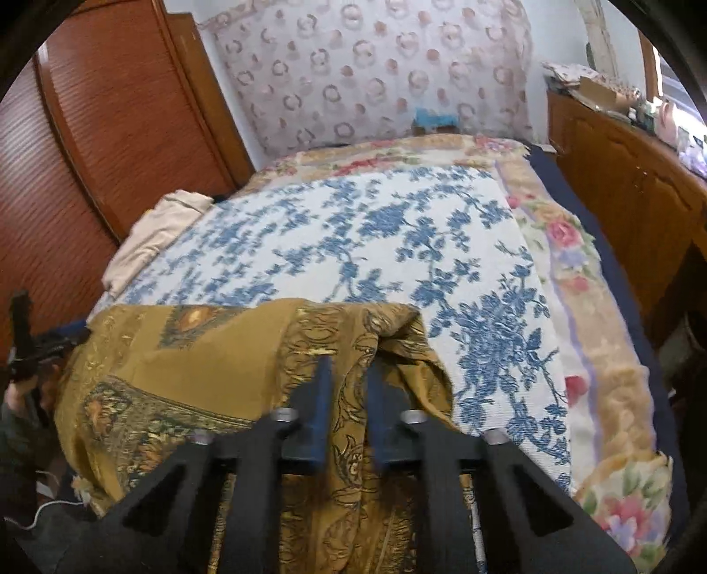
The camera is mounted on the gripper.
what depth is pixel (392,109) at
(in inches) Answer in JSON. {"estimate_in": 63.4}
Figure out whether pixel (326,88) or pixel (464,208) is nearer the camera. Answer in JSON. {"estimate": "pixel (464,208)"}
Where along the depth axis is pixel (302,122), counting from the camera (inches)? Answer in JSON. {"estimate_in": 71.6}
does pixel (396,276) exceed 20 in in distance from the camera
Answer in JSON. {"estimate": false}
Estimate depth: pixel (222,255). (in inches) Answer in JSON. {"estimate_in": 12.2}
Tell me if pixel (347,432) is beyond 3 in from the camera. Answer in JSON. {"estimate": true}
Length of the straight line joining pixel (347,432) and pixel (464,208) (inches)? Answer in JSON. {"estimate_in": 9.3}
